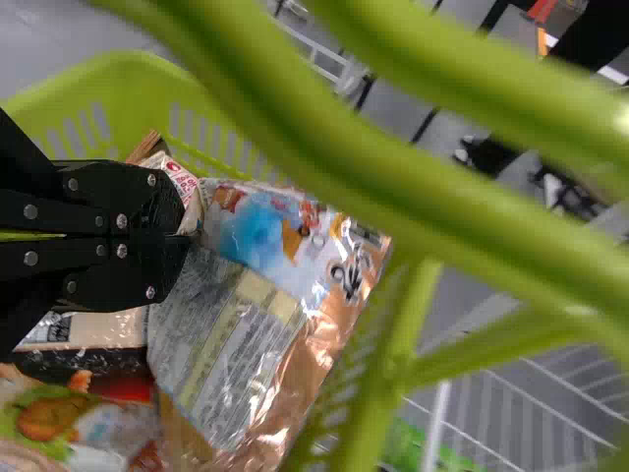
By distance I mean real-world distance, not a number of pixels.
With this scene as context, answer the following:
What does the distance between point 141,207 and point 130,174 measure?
1.2cm

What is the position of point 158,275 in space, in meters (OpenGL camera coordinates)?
(-0.058, -0.015, -0.141)

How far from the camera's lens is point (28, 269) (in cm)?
8.9

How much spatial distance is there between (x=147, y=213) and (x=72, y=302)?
4.3cm

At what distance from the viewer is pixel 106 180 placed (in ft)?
0.389

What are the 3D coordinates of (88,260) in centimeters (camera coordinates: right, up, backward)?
(-6.5, -0.8, -10.9)

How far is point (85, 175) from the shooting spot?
111 millimetres

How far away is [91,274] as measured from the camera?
11.2 cm

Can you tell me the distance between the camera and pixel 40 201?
0.094 metres

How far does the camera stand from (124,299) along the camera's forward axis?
0.411ft

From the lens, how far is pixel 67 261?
0.332 ft

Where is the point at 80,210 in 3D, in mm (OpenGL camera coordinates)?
(-67, 6, -107)

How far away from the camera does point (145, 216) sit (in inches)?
5.42

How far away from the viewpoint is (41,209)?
0.095 meters

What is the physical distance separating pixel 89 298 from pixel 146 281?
23mm
